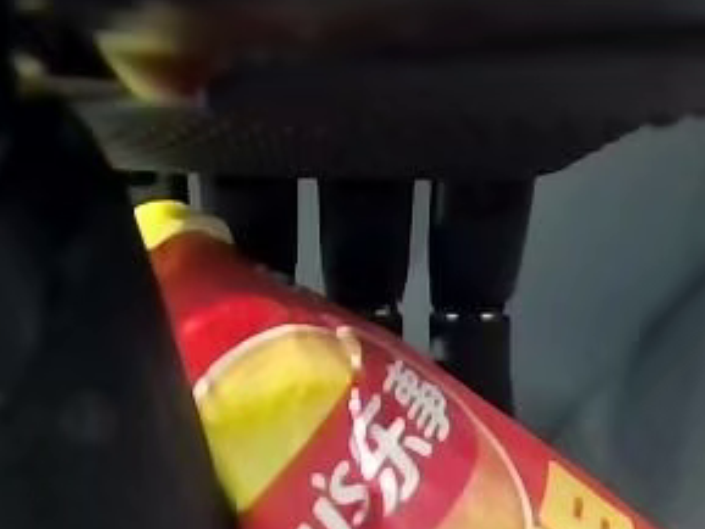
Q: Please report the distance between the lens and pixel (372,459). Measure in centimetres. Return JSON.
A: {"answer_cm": 7.8}
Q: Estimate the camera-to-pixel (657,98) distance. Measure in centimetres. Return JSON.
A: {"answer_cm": 5.9}
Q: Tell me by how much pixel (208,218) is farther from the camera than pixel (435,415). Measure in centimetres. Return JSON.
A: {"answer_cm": 3.5}
